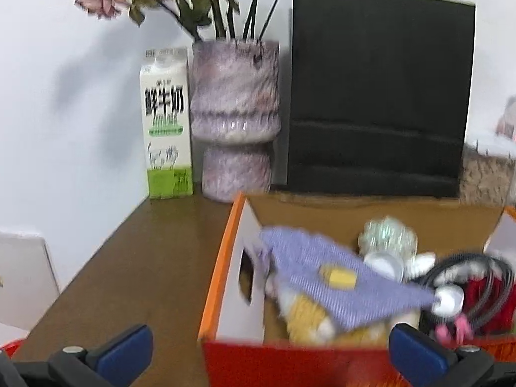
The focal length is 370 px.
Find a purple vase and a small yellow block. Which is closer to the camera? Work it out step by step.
Purple vase: pixel (234, 105), depth: about 48.1 cm
Small yellow block: pixel (342, 278), depth: about 27.0 cm
Depths: 27.0 < 48.1
Answer: small yellow block
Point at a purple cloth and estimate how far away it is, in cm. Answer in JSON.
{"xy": [298, 251], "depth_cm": 32.6}
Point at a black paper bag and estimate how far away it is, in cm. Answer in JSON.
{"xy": [380, 65], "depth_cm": 45.4}
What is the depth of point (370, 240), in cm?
37.7
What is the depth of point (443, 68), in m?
0.436
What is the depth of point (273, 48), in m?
0.477
